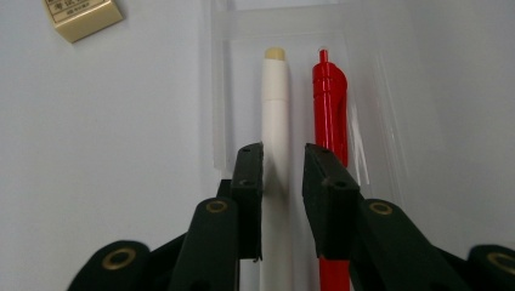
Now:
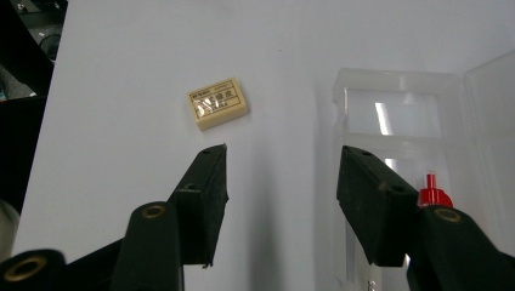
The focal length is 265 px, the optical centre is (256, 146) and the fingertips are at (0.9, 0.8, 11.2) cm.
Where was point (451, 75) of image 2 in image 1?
out of view
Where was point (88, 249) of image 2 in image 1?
out of view
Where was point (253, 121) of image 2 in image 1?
[132, 26]
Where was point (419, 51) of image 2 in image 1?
out of view
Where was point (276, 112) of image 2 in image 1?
[157, 12]
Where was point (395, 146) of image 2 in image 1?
[287, 23]
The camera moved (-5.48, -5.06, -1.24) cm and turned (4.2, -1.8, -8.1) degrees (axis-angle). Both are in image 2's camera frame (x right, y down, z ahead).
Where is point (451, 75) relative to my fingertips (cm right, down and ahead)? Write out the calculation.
In image 1: out of view, so can't triangulate
Depth by eye: about 17.1 cm
Right of the camera = (x - centre x) * depth / focal length = (451 - 256) * 17.1 / 265 = 12.6 cm
Down from the camera = (y - centre y) * depth / focal length = (75 - 146) * 17.1 / 265 = -4.6 cm
From the fingertips = (right, down, depth) - fingertips = (12.6, -4.6, 17.1) - (0.9, 0.8, 11.2) = (11.7, -5.4, 5.9) cm
Is that point where the fingertips would close? no
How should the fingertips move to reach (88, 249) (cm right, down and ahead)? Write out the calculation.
In image 1: out of view, so can't triangulate
Depth by eye: about 14.5 cm
Right of the camera = (x - centre x) * depth / focal length = (88 - 256) * 14.5 / 265 = -9.2 cm
Down from the camera = (y - centre y) * depth / focal length = (249 - 146) * 14.5 / 265 = 5.6 cm
From the fingertips = (right, down, depth) - fingertips = (-9.2, 5.6, 14.5) - (0.9, 0.8, 11.2) = (-10.1, 4.8, 3.3) cm
Is that point where the fingertips would close? no
